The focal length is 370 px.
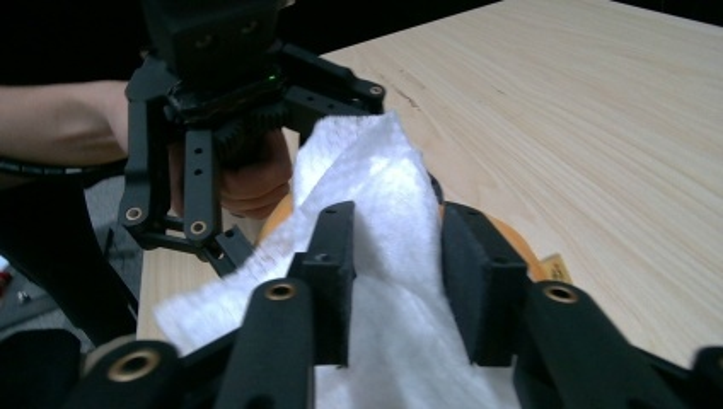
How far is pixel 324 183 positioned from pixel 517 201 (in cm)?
17.6

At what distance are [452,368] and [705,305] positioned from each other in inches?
7.29

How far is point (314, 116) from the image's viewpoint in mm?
167

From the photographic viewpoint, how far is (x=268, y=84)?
0.17 m

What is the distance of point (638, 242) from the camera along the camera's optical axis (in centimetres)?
21.8

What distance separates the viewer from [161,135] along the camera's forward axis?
0.15 m

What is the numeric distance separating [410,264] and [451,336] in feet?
0.07

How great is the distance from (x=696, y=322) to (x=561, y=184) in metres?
0.11

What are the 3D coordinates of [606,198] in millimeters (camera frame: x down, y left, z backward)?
(-4, -164, -247)

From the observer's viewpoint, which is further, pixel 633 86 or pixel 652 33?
pixel 652 33

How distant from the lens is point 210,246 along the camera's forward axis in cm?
12.8

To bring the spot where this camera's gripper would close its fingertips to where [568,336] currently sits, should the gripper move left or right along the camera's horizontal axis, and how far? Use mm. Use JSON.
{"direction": "right", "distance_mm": 23}

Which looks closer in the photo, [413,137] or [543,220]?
[543,220]

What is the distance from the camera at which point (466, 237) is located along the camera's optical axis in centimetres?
8.3

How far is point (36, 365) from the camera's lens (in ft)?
0.95

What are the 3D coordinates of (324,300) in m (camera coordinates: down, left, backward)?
(0.019, 0.007, -0.072)

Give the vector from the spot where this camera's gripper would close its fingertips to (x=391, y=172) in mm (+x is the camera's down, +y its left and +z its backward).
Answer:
(-17, -2, -15)

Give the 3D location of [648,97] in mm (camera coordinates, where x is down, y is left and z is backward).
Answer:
(-93, -252, -322)

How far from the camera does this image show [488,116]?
0.34 meters

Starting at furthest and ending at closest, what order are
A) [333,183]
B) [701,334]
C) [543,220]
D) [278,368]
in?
[543,220] > [701,334] > [333,183] > [278,368]

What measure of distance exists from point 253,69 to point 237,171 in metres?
0.05

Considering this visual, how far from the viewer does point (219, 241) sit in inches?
5.01

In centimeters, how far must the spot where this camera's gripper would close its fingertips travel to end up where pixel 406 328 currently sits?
3.3

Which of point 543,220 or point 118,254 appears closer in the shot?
point 543,220

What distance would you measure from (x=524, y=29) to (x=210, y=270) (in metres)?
0.46

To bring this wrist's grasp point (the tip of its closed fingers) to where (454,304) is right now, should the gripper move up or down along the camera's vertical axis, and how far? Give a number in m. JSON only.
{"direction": "down", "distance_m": 0.018}

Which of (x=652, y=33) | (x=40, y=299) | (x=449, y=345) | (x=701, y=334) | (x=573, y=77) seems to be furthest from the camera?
(x=40, y=299)
